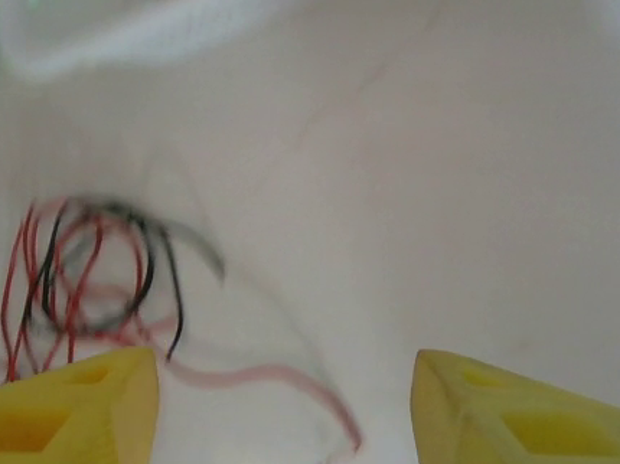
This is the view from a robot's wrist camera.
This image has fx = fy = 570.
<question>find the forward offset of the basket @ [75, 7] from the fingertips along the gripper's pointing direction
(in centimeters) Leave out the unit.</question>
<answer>30.7</answer>
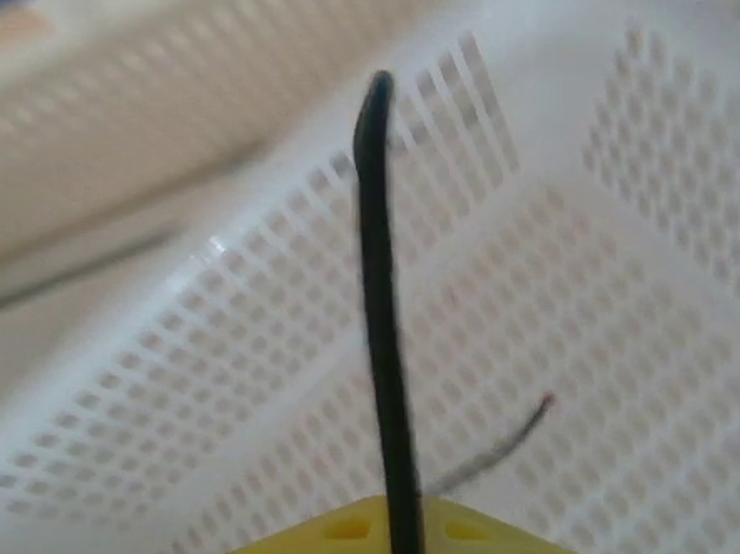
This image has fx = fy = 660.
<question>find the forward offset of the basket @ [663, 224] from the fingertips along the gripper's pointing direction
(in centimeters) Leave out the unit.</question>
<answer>19.1</answer>
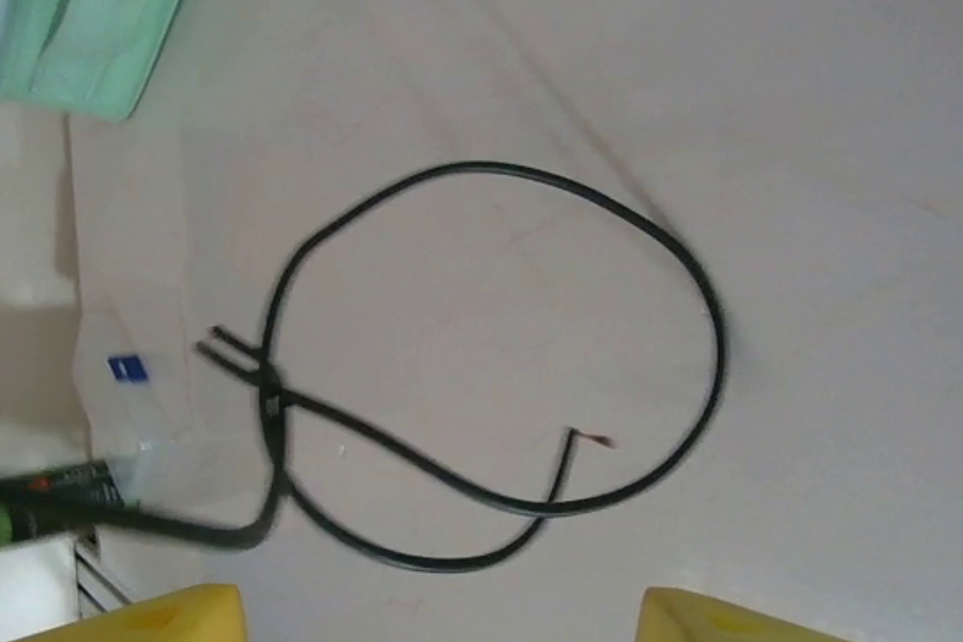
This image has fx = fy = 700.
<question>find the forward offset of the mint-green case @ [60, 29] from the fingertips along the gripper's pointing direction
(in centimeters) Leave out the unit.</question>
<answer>32.8</answer>
